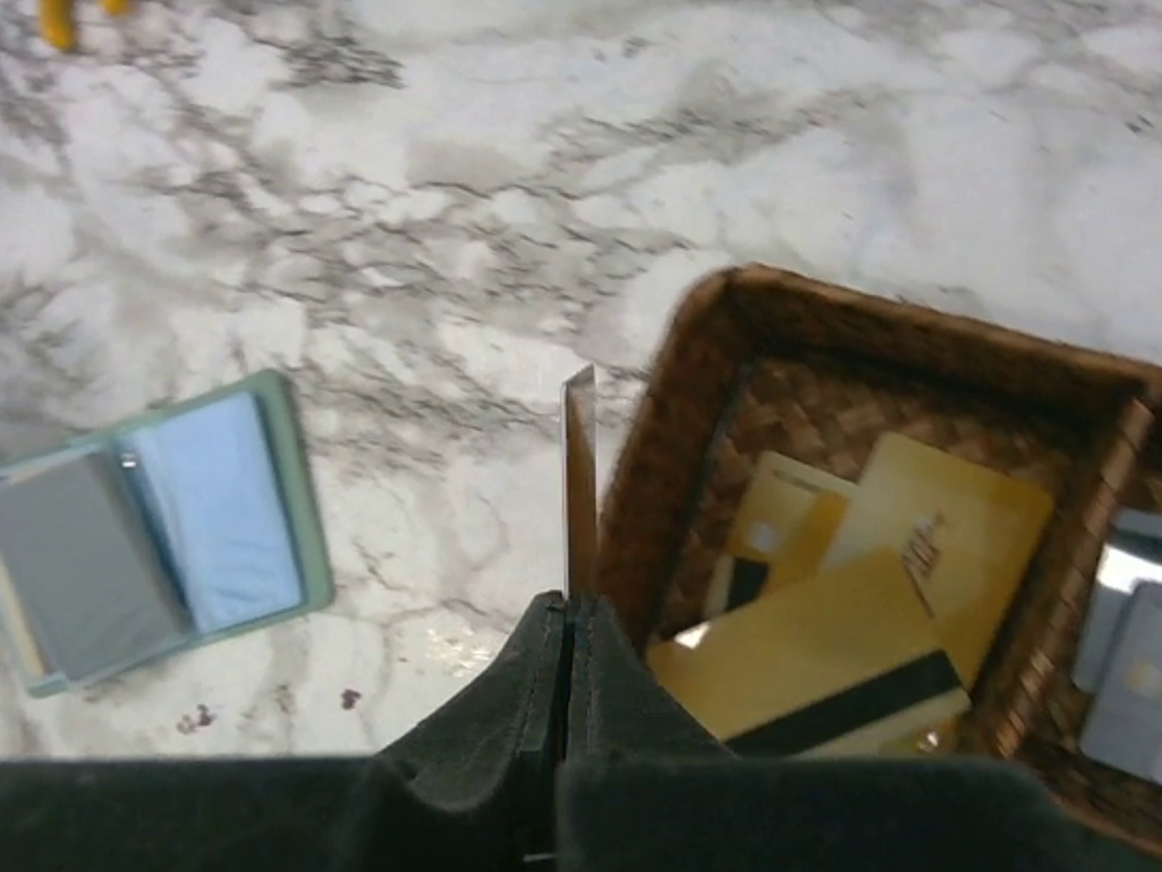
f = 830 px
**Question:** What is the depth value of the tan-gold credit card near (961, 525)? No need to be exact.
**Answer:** 25 cm

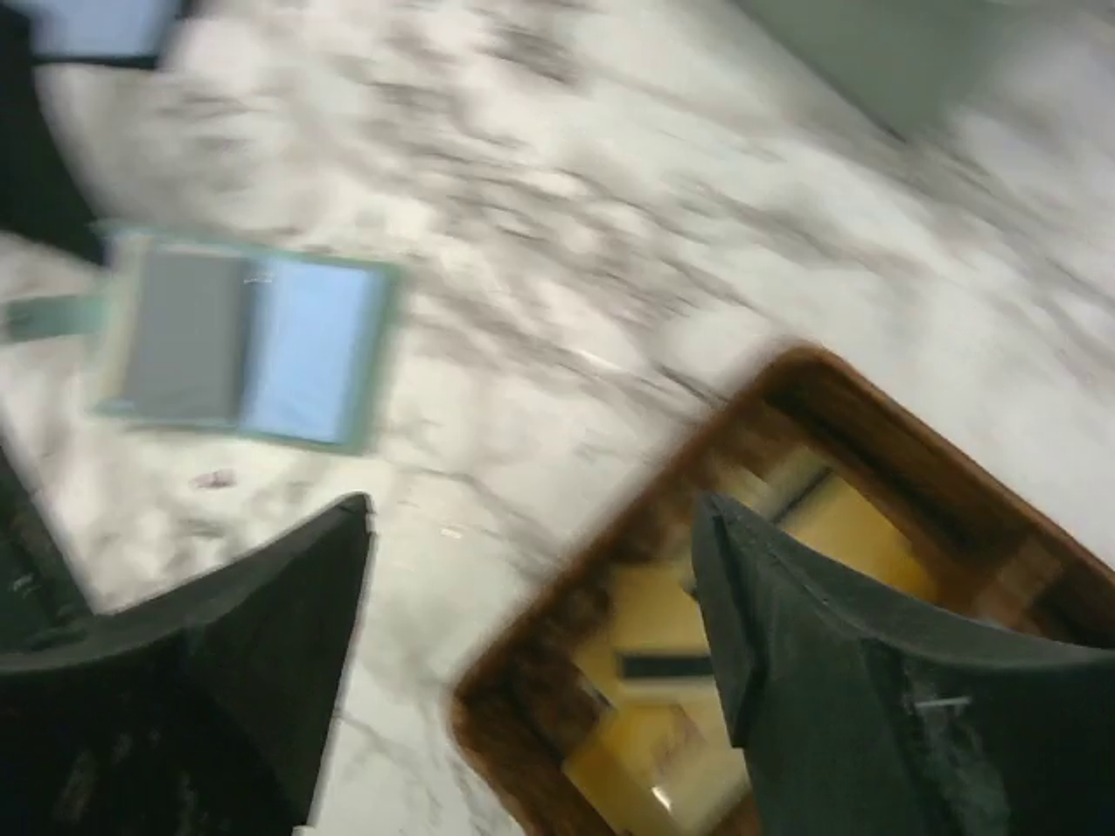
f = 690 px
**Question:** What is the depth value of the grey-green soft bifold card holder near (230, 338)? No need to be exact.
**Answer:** 37 cm

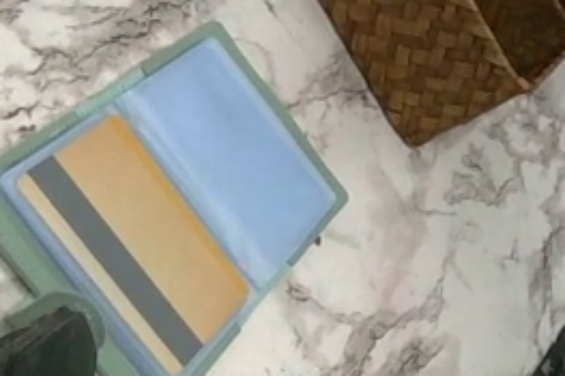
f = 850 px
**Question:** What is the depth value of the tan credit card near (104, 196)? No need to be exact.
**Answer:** 30 cm

